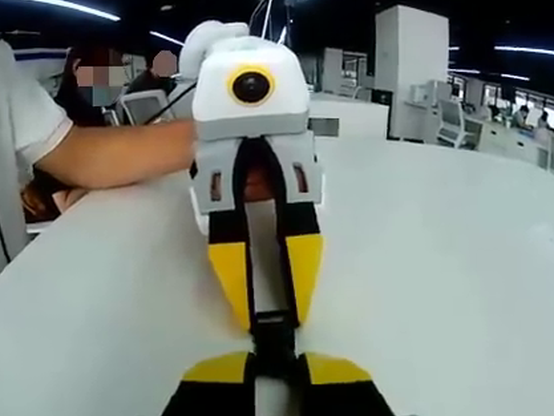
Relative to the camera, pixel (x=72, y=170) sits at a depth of 312 millimeters.
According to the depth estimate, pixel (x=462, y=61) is 4117 millimeters from the camera.
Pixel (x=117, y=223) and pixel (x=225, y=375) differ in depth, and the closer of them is pixel (x=225, y=375).
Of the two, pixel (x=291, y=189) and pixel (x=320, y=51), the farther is pixel (x=320, y=51).
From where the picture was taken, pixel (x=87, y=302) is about 159 millimeters away.
